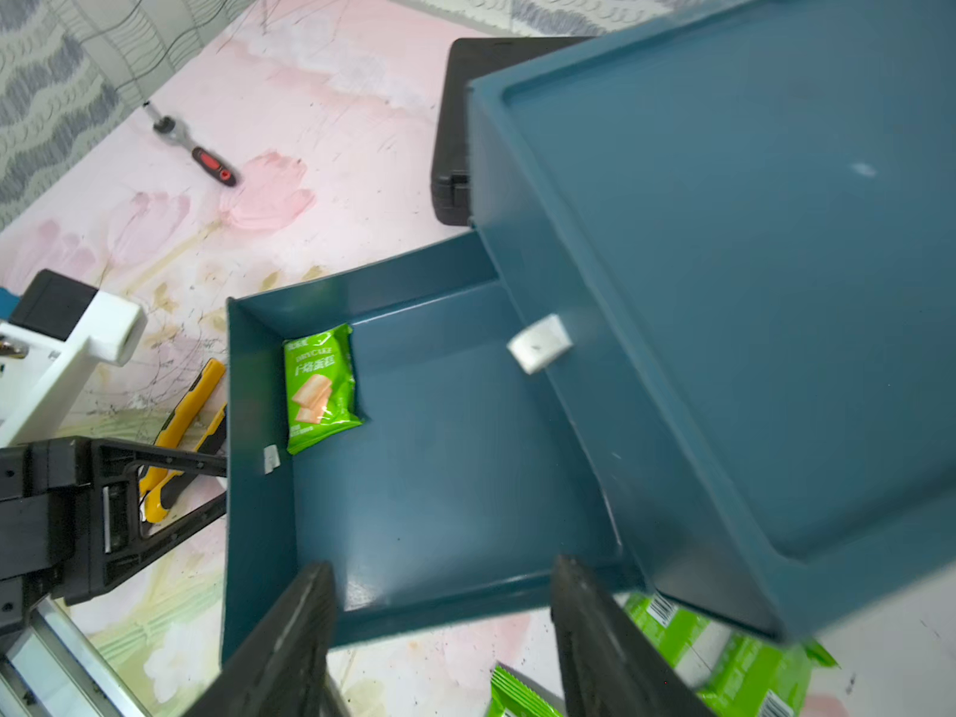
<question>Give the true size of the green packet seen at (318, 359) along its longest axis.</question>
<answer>6.8 centimetres.</answer>
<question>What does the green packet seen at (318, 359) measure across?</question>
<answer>4.7 centimetres.</answer>
